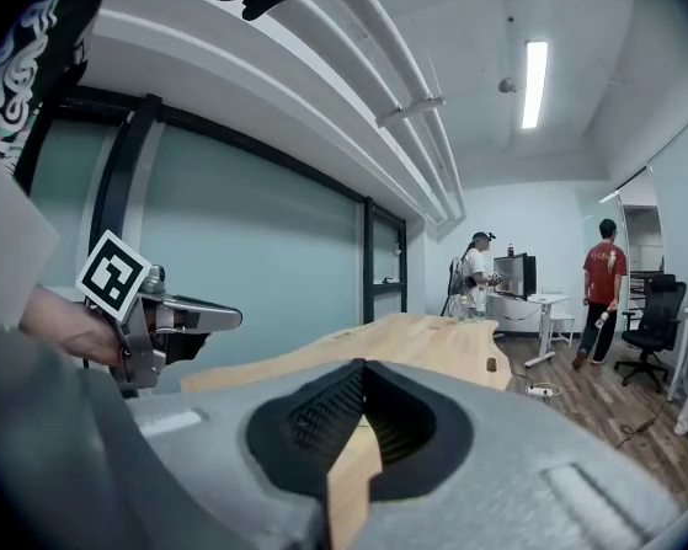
How much distance lies between the spot at pixel (495, 327) and the tabletop at (420, 334), point to point? Round it. Answer in a sentence.
I'd say 0.5 metres.
Depth of the spot at pixel (291, 304) from the viewer? Round it. Tell me briefly.
About 1.2 metres.
What's the length of the vector from the spot at pixel (314, 320) to the spot at pixel (505, 176)? Round it. Tell me briefly.
Close to 3.6 metres.
From where this photo was taken, how far away is the spot at pixel (515, 158)? Round it. Tell me briefly.
Estimated at 2.0 metres.
